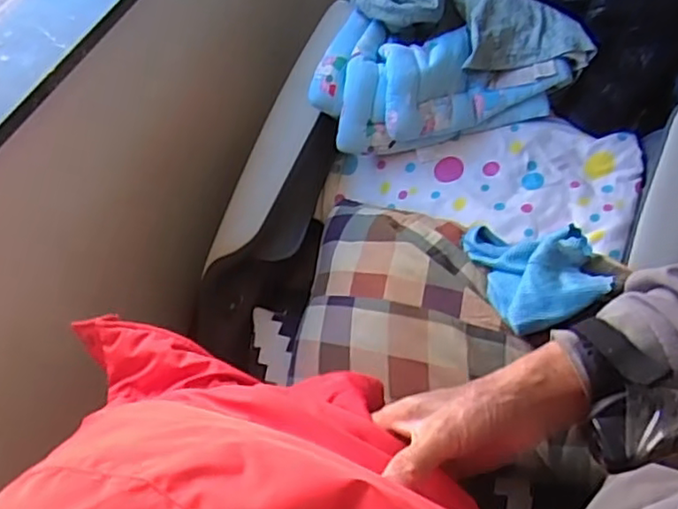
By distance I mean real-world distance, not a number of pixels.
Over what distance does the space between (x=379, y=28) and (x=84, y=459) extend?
2.814 feet

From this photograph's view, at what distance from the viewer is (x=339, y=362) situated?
853mm

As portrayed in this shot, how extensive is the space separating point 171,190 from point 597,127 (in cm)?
78.8

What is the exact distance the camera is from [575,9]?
103.4 cm

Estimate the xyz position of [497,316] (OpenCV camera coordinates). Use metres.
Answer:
(0.196, 0.076, 0.816)

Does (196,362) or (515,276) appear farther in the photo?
(515,276)

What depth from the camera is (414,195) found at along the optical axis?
1.01 meters

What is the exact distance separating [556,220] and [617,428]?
550mm

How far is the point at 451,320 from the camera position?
82.5 centimetres

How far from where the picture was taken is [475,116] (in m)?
1.03

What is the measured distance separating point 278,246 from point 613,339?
2.009 ft

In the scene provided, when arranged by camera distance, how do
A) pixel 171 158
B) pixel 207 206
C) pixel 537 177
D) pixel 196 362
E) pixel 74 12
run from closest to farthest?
pixel 196 362 → pixel 74 12 → pixel 537 177 → pixel 171 158 → pixel 207 206

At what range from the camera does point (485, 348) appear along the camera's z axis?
31.79 inches

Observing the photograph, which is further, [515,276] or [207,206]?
[207,206]

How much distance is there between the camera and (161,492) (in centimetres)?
31.2

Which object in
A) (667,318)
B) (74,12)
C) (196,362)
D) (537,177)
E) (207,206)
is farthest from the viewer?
(207,206)

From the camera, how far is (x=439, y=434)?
44.1 centimetres

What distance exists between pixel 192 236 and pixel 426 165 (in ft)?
1.90

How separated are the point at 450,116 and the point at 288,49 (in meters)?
0.49

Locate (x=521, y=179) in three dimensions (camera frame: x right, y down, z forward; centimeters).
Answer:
(28.1, -11.6, 101.4)

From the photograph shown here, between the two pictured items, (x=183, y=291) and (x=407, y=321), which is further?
(x=183, y=291)

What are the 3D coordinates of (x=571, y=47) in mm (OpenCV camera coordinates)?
(357, -318, 1006)

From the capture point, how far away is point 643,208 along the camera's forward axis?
0.92 metres
